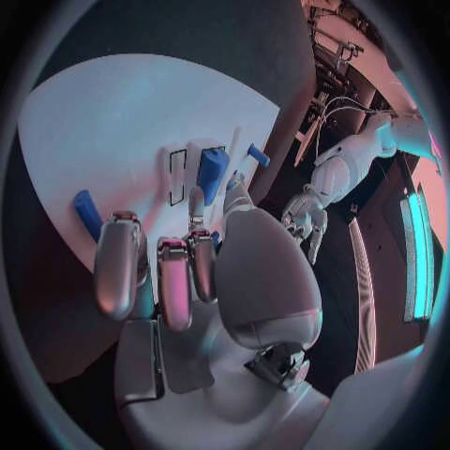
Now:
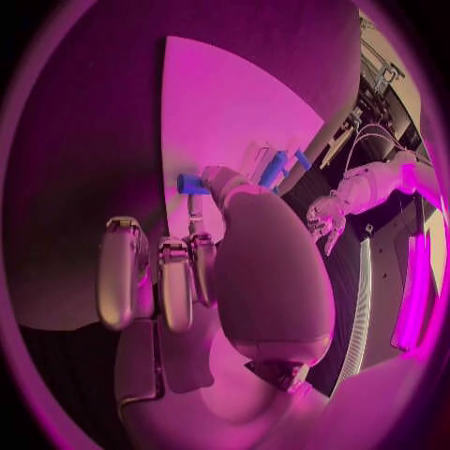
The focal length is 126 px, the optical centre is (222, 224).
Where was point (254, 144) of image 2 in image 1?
[164, 157]
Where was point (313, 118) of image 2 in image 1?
[262, 104]
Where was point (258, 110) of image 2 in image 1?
[142, 109]
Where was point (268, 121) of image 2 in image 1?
[173, 118]
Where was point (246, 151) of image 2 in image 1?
[153, 170]
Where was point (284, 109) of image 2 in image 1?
[197, 94]
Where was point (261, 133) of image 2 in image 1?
[167, 139]
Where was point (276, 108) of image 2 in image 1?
[178, 96]
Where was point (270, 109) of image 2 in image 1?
[167, 100]
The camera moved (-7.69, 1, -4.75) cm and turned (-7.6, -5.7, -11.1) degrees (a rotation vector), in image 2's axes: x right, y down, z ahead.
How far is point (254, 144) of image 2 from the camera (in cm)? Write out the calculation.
Match in image 1: (164, 157)
Lens distortion: too large to triangulate
Depth by eye ≈ 15.3 cm
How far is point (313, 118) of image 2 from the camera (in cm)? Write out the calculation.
Match in image 1: (262, 104)
Lens distortion: too large to triangulate
Depth by eye ≈ 19.3 cm
